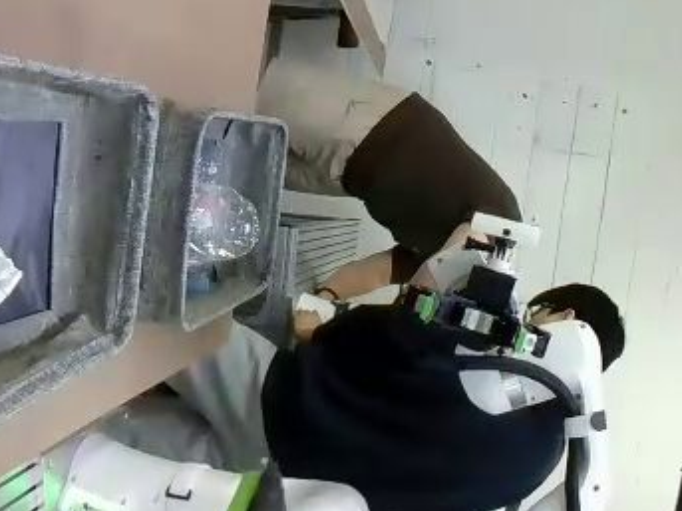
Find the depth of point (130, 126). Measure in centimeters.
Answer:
59.0 cm
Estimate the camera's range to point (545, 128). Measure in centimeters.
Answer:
346.1 cm
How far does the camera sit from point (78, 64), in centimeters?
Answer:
59.1 cm
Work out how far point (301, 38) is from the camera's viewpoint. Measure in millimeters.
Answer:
3492 mm
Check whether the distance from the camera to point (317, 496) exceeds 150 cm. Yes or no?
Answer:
no
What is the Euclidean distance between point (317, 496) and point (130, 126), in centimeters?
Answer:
50.4 cm
